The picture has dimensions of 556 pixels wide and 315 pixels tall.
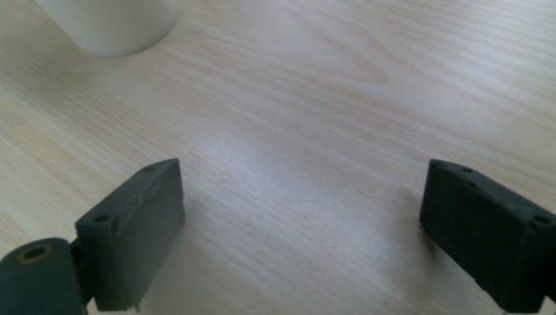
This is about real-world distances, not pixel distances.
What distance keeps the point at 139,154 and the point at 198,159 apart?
0.025 meters

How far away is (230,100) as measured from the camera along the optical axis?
0.136 m

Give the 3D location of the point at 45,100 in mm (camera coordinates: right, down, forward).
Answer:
(-108, -26, 131)

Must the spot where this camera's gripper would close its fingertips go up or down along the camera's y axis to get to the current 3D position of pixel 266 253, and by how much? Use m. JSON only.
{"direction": "down", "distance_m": 0.028}

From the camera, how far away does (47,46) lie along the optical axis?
0.485 feet

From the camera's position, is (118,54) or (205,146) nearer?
(205,146)

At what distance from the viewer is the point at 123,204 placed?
0.207ft

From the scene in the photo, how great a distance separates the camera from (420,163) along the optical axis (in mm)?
123

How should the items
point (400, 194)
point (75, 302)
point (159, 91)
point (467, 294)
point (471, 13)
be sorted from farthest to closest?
1. point (471, 13)
2. point (159, 91)
3. point (400, 194)
4. point (467, 294)
5. point (75, 302)

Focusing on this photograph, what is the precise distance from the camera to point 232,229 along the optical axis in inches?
4.16

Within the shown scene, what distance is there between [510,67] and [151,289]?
7.72 inches

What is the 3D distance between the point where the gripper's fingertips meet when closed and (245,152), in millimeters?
26

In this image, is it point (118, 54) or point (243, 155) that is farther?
point (118, 54)

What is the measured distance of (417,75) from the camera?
14.7cm

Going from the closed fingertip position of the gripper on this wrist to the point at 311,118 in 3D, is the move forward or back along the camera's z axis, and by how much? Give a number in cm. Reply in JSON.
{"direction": "forward", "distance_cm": 2.1}

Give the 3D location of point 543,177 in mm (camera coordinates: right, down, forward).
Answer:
(112, 9, 119)

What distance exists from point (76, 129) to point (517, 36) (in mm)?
233

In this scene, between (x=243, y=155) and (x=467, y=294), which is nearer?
(x=467, y=294)

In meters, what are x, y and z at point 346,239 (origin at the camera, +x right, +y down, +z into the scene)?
(0.026, 0.031, 0.106)

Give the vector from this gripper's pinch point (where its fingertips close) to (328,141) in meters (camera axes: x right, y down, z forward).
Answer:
(0.014, -0.014, 0.015)

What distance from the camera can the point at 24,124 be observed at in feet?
0.409

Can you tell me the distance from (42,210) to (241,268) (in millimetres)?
79

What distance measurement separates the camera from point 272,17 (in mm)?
164

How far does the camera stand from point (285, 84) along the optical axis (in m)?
0.142

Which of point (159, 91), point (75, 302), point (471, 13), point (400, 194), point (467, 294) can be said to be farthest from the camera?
point (471, 13)

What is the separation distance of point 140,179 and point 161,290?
0.043 metres

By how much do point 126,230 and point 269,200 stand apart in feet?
0.195
